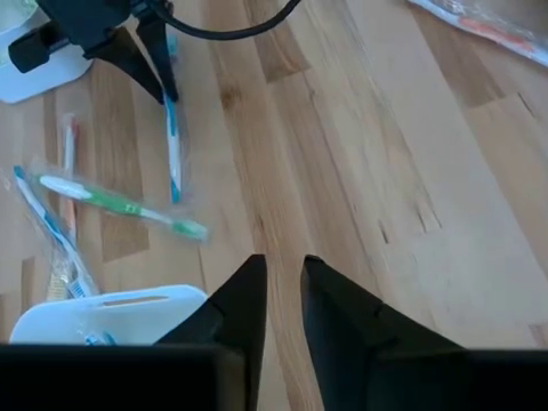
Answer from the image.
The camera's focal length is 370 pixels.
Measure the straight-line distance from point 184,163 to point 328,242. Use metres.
~0.142 m.

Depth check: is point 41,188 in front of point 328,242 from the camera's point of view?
No.

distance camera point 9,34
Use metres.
~0.313 m.

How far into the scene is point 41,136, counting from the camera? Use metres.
~0.371 m.

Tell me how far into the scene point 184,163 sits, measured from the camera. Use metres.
~0.321 m.

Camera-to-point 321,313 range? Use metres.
~0.084 m.

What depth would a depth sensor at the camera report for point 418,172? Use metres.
~0.274 m.

